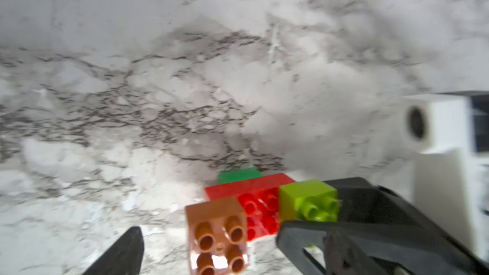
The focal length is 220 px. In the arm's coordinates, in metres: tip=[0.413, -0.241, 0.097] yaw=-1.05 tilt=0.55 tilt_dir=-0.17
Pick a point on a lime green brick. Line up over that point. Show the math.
Lime green brick: at (308, 200)
Where the gripper would land: (212, 204)
Error right in the picture: about 0.056 m
Error up in the picture: about -0.003 m
Picture right, in the arm's axes = (cos(yaw), sin(yaw)) = (cos(-1.05), sin(-1.05)) = (0.498, -0.867)
Picture up, in the arm's axes = (-sin(yaw), cos(yaw)) = (0.867, 0.498)
Move = error right * picture right + error up * picture up = 0.056 * (0.498, -0.867) + (-0.003) * (0.867, 0.498) = (0.025, -0.050) m
New position = tip + move = (0.413, -0.241) + (0.025, -0.050) = (0.438, -0.291) m
Length of the move = sqrt(0.025^2 + (-0.050)^2) = 0.056 m
Lined up to begin with (within 0.02 m)? 0.056 >= 0.02, so no
